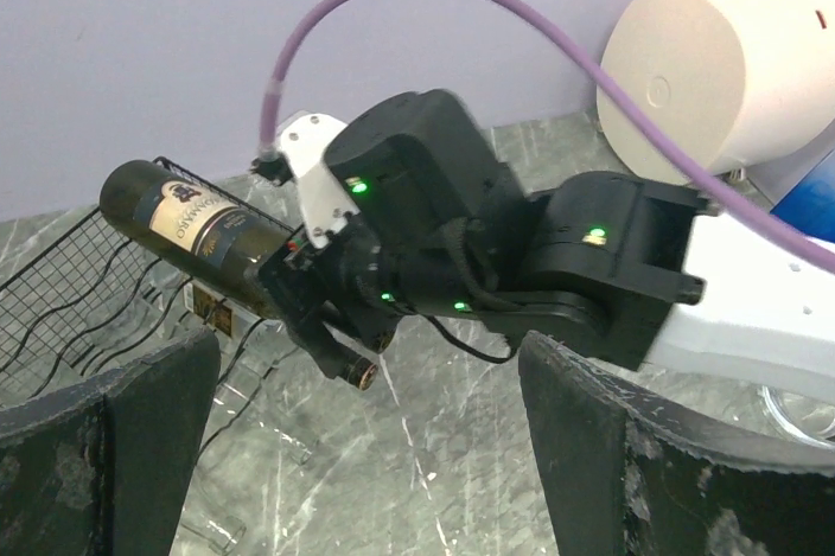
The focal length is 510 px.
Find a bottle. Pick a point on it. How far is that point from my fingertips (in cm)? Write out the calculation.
Where the fingertips would meet: at (367, 335), depth ≈ 14.9 cm
Bottle: at (182, 221), depth ≈ 43.0 cm
Forward = object depth − fingertip depth = 43.0 − 14.9 = 28.1 cm
Right of the fingertips ≈ -16.8 cm
Down from the fingertips ≈ -6.3 cm
Distance = √(forward² + right² + down²) = √(28.1² + (-16.8)² + (-6.3)²) = 33.3 cm
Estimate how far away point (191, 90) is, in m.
0.595
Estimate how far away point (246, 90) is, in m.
0.616
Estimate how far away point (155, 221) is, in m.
0.438
